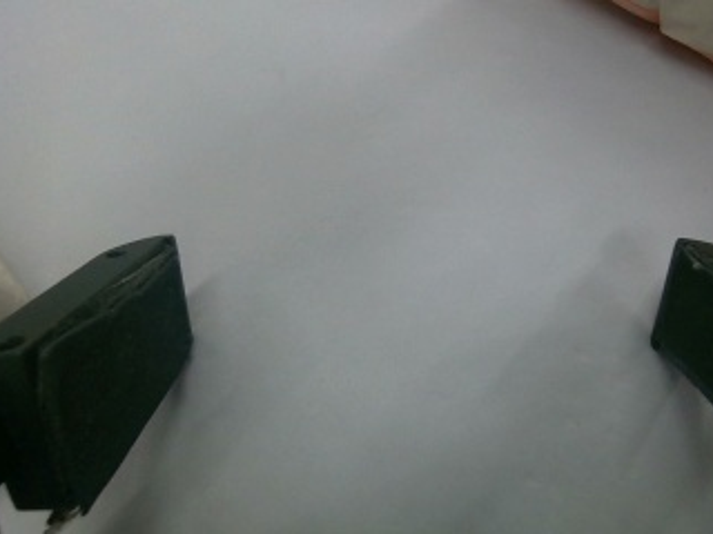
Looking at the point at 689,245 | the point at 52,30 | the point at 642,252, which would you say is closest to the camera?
the point at 689,245

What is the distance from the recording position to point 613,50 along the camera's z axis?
5.07 inches

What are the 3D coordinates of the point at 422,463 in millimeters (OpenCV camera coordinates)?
(12, 37, 89)

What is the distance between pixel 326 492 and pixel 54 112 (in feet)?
0.37

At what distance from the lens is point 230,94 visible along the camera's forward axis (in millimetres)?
126

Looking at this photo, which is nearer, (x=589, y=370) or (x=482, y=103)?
(x=589, y=370)

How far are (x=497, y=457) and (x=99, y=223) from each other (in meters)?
0.10

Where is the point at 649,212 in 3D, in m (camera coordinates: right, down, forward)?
(0.069, -0.013, 0.109)

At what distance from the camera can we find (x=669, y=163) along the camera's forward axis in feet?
0.37

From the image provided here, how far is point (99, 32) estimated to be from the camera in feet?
0.45

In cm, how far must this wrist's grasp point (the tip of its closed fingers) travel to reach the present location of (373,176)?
2.7

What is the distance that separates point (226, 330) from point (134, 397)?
0.03 metres

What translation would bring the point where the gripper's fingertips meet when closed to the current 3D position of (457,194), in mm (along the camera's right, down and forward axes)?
(6, -19, 1)

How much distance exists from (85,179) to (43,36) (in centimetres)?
5.0

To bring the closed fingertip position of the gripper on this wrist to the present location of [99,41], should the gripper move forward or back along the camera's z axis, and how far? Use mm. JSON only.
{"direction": "forward", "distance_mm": 24}

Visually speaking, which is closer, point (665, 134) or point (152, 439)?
point (152, 439)

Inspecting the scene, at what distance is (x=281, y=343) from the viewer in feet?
0.33

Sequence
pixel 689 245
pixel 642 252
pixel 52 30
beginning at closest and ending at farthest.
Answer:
pixel 689 245
pixel 642 252
pixel 52 30

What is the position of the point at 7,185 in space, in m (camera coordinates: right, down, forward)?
(-0.080, -0.019, 0.116)

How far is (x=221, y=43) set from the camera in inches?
5.23

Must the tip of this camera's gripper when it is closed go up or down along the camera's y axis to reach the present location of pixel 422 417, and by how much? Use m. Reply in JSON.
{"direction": "down", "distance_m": 0.027}

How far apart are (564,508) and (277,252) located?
0.08 metres

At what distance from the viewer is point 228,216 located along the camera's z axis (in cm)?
11.1

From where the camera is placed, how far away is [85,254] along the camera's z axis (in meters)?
0.11

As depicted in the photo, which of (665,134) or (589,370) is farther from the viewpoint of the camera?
(665,134)

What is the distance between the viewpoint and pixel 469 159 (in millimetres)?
116

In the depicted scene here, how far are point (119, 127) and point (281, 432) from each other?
84 mm
